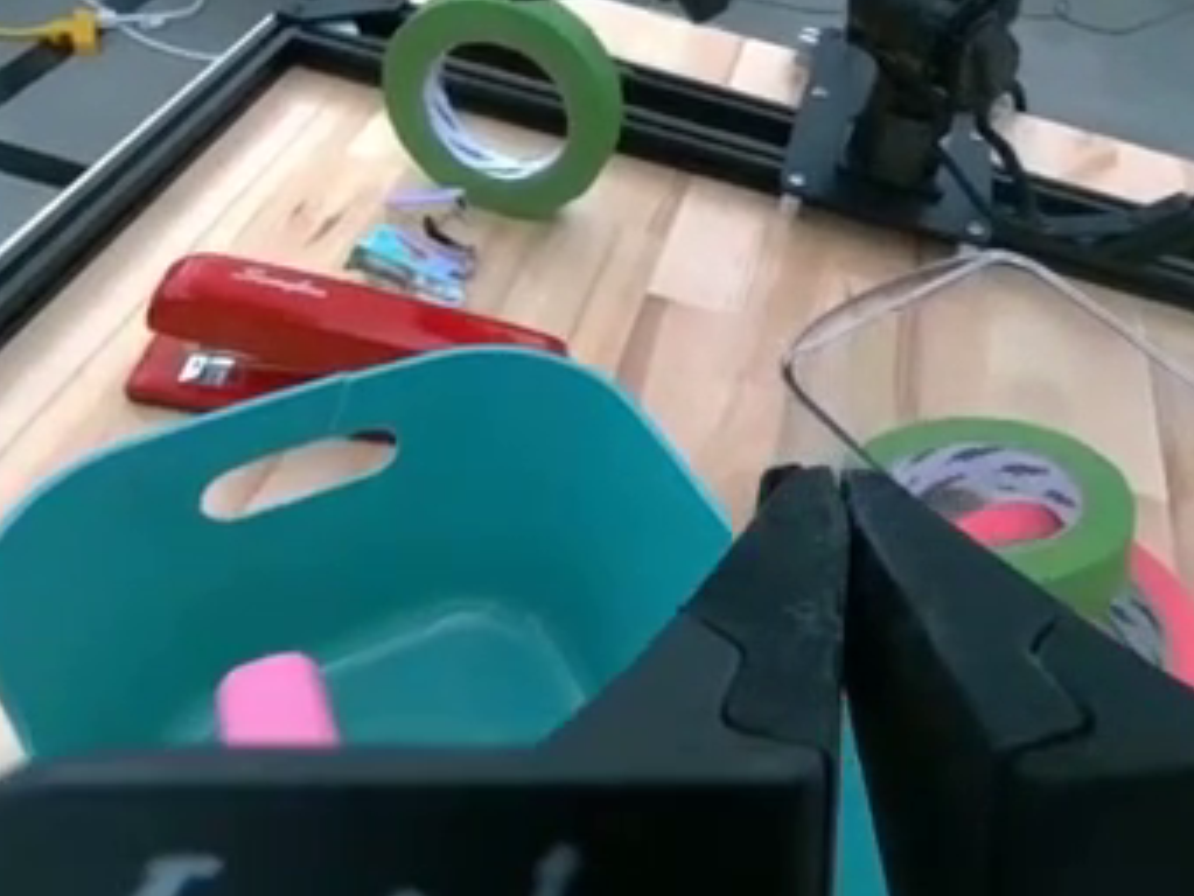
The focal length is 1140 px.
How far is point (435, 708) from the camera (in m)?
0.39
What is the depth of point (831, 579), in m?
0.08
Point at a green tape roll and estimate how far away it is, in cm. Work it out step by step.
Location: (526, 187)
Endpoints: (418, 12), (591, 185)
Span in pixels = sqrt((591 - 418)^2 + (185 - 12)^2) = 245 px
Physical span ≈ 11.9 cm
Distance = focal length * physical span / span in pixels = 1140 * 11.9 / 245 = 55.4 cm
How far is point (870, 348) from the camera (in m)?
0.60
